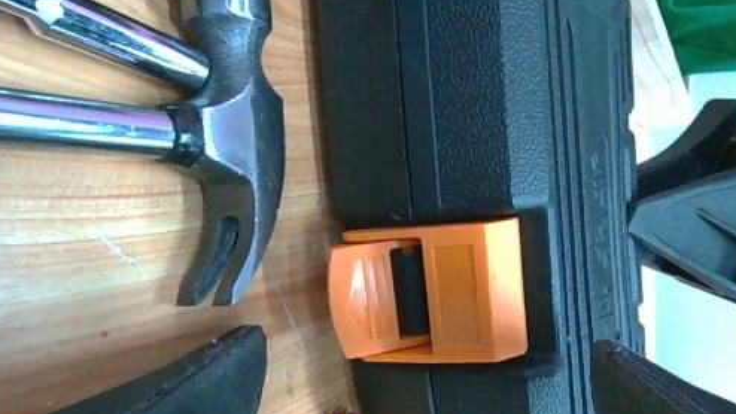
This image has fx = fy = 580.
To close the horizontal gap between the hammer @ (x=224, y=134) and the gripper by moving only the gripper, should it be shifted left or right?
left
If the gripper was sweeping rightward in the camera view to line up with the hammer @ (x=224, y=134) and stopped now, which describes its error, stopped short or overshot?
overshot
